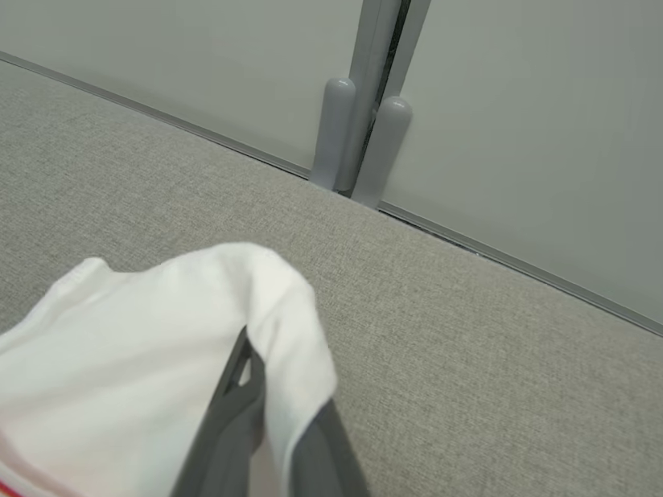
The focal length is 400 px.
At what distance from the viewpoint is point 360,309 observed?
0.20 metres

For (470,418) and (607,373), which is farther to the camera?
(607,373)

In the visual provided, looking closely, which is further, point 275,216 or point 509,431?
point 275,216

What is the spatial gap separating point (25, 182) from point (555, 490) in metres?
0.31

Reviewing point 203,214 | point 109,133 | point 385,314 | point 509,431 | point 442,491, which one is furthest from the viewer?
point 109,133

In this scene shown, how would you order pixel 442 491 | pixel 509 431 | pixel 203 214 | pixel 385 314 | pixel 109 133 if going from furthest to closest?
1. pixel 109 133
2. pixel 203 214
3. pixel 385 314
4. pixel 509 431
5. pixel 442 491

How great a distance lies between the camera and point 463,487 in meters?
0.15

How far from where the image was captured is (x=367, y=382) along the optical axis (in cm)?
17.1

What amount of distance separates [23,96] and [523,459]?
36.6 centimetres

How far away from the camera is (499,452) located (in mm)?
161

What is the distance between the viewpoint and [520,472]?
0.517 feet

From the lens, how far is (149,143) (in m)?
0.25

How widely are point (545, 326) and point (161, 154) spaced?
0.781 feet

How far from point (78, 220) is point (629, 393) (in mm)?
289

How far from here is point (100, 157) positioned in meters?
0.24

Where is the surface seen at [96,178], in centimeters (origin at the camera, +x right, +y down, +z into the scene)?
(-14.4, -4.4, 23.0)

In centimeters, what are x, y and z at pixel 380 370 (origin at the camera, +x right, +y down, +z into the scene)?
(2.1, 5.4, 17.6)

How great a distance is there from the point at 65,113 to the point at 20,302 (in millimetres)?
155

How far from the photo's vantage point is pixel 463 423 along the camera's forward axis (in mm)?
167

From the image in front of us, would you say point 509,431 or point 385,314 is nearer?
point 509,431

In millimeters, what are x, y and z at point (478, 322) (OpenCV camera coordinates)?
(71, 37, 205)

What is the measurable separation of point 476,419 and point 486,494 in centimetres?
2.9

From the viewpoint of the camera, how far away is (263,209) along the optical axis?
23.4 cm
